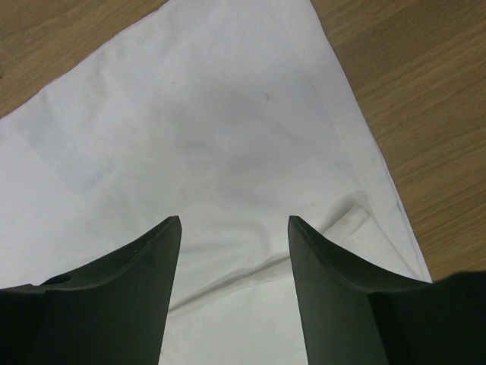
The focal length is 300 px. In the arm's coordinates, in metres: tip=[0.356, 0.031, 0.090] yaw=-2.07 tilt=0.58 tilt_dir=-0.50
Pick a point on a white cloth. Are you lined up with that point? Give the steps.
White cloth: at (215, 115)
Going straight down, the gripper lands at: (236, 181)
Offset right in the image ≈ -0.014 m
Offset up in the image ≈ 0.047 m
Image right, in the arm's axes = (cos(yaw), sin(yaw)) = (cos(-2.07), sin(-2.07)) = (-0.479, -0.878)
Image up, in the arm's axes = (-sin(yaw), cos(yaw)) = (0.878, -0.479)
Move = offset right · image right + offset up · image up = -0.014 · (-0.479, -0.878) + 0.047 · (0.878, -0.479) = (0.048, -0.010) m
Target = tip + move = (0.356, 0.031) + (0.048, -0.010) = (0.404, 0.021) m
Distance to move = √(0.048² + (-0.010)²) = 0.049 m
Lined up (within 0.02 m)? 0.049 ≥ 0.02, so no
